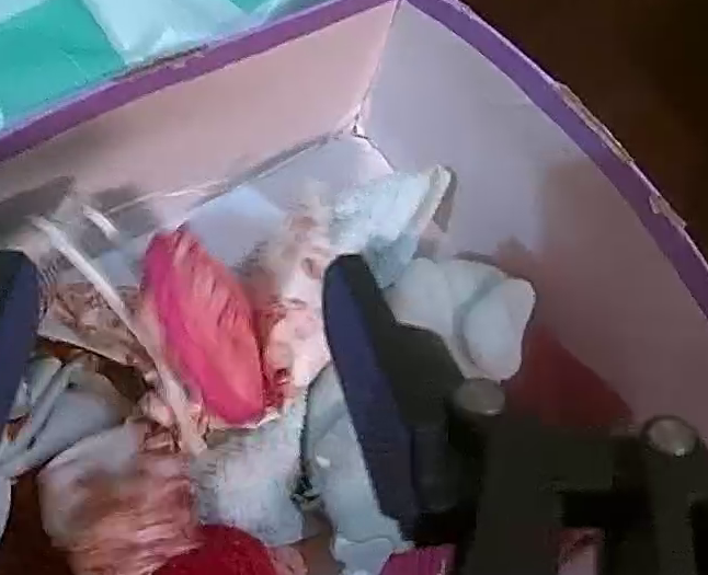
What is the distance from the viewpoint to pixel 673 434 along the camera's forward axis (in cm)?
8.6

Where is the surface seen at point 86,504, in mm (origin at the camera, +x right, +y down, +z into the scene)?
(-81, 75, 202)

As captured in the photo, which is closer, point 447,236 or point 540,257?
point 540,257

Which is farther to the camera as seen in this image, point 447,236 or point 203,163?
point 447,236

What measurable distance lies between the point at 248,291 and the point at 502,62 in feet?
0.446

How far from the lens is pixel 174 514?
211 mm

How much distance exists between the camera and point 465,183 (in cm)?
31.5

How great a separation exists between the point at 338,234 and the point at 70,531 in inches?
6.03

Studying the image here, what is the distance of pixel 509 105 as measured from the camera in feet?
0.891

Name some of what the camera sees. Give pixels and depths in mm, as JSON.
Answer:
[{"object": "purple-edged box", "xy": [516, 138], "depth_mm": 279}]

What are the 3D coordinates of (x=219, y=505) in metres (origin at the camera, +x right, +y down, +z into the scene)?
(-0.042, 0.078, 0.225)

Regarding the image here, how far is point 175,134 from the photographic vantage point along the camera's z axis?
0.257 meters

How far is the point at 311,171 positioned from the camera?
1.124 feet

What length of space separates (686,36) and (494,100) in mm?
1198

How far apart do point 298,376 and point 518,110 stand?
13.7cm

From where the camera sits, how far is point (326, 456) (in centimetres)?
23.6

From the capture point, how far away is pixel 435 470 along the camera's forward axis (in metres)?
0.081

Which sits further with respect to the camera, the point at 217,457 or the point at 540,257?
the point at 540,257
